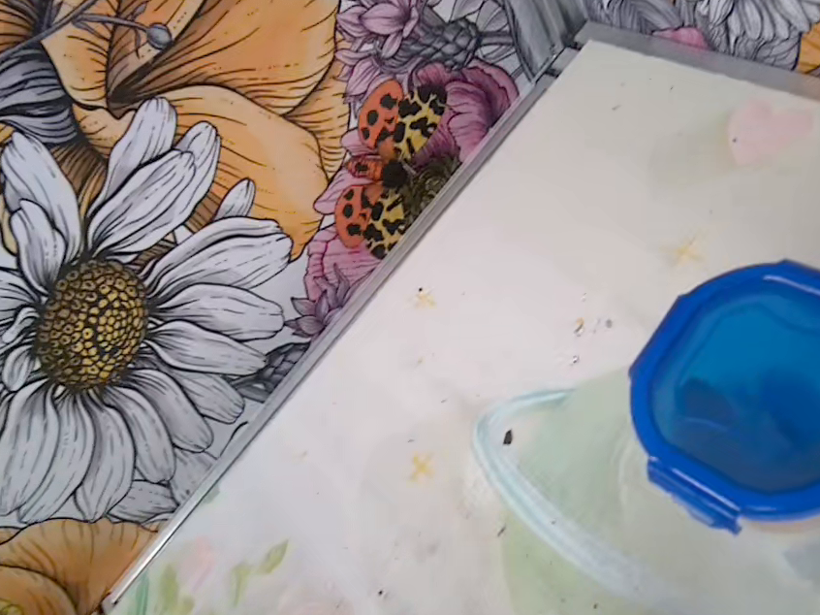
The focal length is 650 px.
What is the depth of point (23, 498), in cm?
53.0
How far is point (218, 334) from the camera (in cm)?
55.4
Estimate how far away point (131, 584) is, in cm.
56.8
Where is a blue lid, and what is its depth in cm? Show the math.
Location: (780, 405)
Endpoints: (757, 266), (804, 517)
Size in pixels = sqrt((804 - 757)**2 + (517 - 266)**2) = 255 px
Physical size ~ 8.2 cm
Depth = focal length * physical size / size in pixels = 650 * 8.2 / 255 = 20.9 cm
